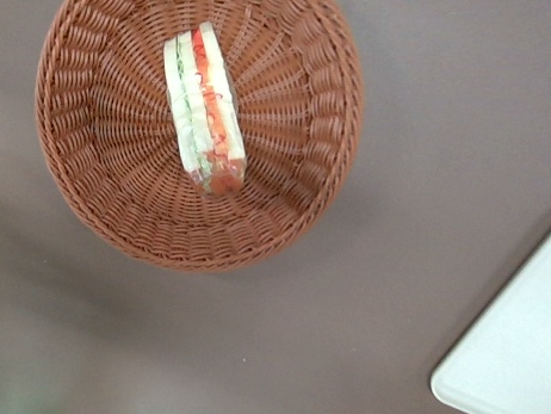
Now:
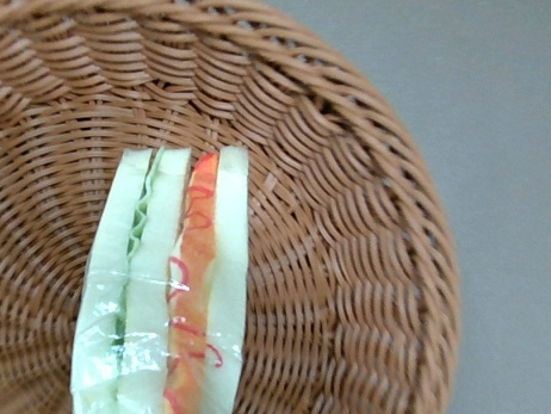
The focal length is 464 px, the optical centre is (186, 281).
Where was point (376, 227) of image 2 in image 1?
[301, 14]
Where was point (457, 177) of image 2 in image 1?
out of view
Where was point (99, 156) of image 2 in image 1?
[160, 35]
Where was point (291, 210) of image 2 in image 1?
[263, 24]
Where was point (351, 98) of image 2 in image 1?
out of view
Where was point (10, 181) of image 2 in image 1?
[122, 66]
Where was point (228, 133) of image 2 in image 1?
out of view
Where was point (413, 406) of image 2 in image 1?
[346, 99]
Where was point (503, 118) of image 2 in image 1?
out of view
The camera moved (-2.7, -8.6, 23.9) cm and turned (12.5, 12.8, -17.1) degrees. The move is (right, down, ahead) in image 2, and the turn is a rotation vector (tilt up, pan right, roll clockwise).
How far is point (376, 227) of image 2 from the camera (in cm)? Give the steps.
Same point in image 1: (301, 14)
Lens distortion: small
With the camera's turn undone = (301, 14) rotated by (-12.5, -12.8, 17.1) degrees = (241, 167)
Disparity in x = 241 - 376 = -135 px
Pixels from centre = 241 - 186 = 55 px
Depth = (focal length × move right - pixels from centre × move ahead) / disparity = (464 × (-2.7) - 55 × 23.9) / (-135) = (-1252.8 - 1314.5) / (-135) = -2567.3 / (-135) = 19.0 cm
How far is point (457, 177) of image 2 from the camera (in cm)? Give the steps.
Same point in image 1: out of view, so can't triangulate
Depth ≈ 22.8 cm
